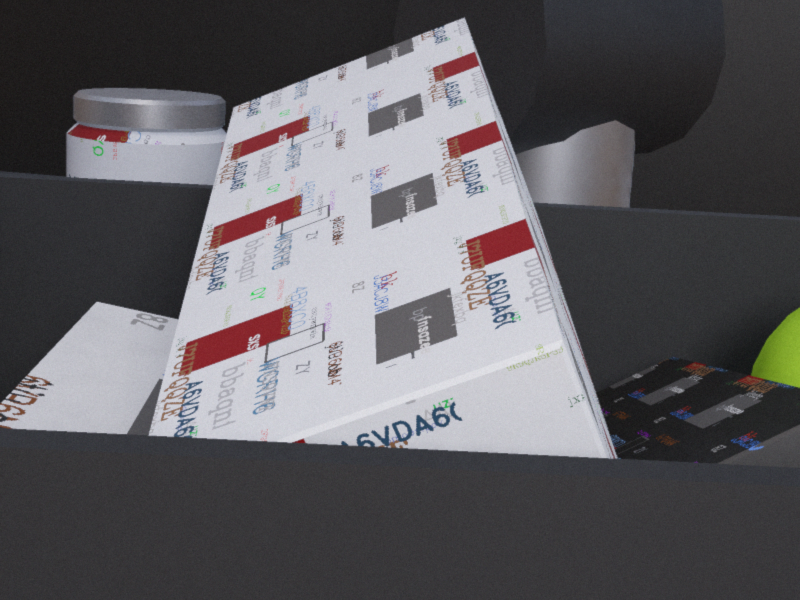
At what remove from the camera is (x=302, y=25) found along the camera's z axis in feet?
3.928

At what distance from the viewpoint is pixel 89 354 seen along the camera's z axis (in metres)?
0.325

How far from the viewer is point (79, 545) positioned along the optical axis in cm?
18.6

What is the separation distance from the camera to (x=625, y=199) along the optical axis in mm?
615

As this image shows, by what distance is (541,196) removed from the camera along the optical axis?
595 millimetres

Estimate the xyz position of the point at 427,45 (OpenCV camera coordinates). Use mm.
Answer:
(7, -69, 362)

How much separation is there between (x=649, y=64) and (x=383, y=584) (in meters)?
0.437

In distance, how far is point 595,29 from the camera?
56.2 cm

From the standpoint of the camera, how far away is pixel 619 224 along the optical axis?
43.3 cm

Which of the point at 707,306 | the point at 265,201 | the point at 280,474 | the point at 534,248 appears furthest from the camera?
the point at 707,306

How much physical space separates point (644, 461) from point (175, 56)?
108.7 cm

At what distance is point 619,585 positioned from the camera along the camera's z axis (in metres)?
0.188

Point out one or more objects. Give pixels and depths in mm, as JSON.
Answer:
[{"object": "box", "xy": [379, 274], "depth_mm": 244}]

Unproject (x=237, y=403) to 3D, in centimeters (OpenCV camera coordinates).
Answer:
(-2.7, 1.7, 22.0)

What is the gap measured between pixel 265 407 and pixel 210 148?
0.437m

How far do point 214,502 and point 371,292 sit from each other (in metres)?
0.064

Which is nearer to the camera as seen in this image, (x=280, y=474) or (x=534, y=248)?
(x=280, y=474)

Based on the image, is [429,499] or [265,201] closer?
[429,499]
